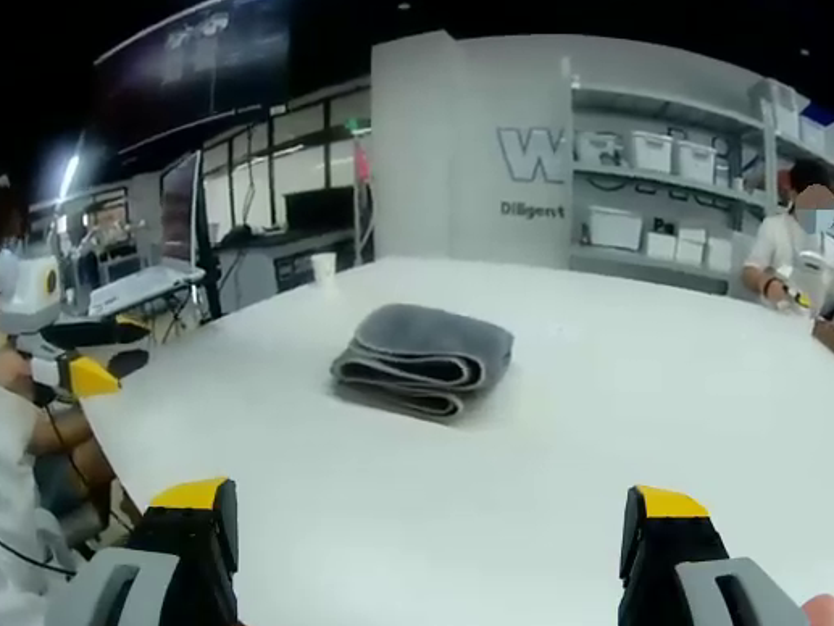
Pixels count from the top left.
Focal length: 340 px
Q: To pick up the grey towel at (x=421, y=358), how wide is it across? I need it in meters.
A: About 0.184 meters, judging by the image.
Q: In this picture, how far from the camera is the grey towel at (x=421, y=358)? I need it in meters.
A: Roughly 0.363 meters from the viewpoint.
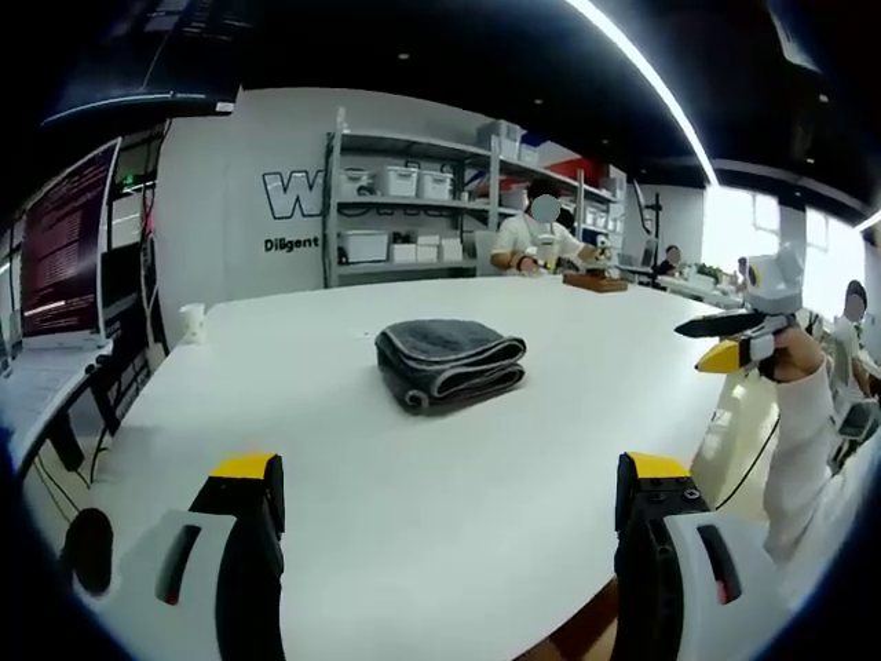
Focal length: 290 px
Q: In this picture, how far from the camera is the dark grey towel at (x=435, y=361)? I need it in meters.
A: Roughly 0.368 meters from the viewpoint.
